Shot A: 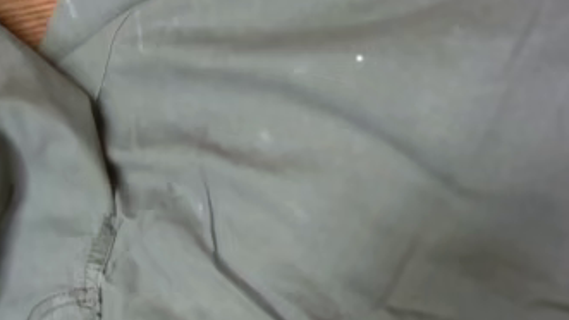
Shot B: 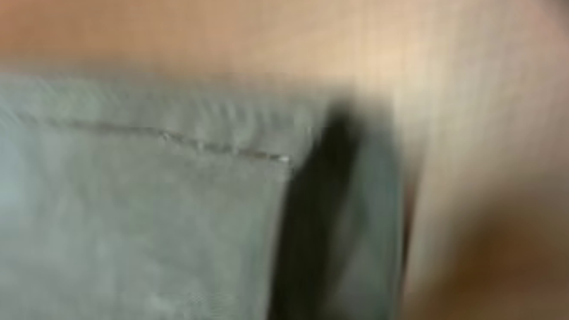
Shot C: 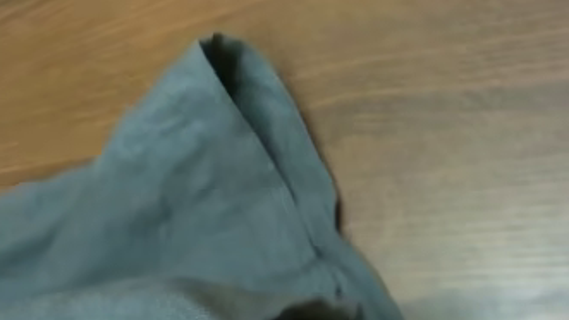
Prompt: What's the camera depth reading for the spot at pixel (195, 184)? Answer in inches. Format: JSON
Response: {"answer_in": 12.2}

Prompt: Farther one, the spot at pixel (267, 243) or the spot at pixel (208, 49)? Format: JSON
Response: {"answer": "spot at pixel (208, 49)"}

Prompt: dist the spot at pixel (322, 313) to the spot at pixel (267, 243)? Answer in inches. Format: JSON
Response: {"answer_in": 2.0}

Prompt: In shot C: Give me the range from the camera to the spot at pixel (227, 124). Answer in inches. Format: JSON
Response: {"answer_in": 12.2}

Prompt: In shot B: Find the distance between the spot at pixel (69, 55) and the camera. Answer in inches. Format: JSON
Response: {"answer_in": 6.7}

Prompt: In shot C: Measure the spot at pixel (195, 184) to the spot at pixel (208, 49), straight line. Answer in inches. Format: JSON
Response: {"answer_in": 3.2}

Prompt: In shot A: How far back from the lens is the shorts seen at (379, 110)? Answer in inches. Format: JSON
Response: {"answer_in": 10.3}

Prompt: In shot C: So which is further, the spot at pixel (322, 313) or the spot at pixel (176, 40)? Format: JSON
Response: {"answer": "spot at pixel (176, 40)"}

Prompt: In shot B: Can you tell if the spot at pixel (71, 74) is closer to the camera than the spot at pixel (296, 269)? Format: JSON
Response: {"answer": false}

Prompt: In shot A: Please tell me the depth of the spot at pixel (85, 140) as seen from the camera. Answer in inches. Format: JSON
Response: {"answer_in": 11.5}

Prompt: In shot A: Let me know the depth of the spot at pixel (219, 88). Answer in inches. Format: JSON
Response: {"answer_in": 11.1}

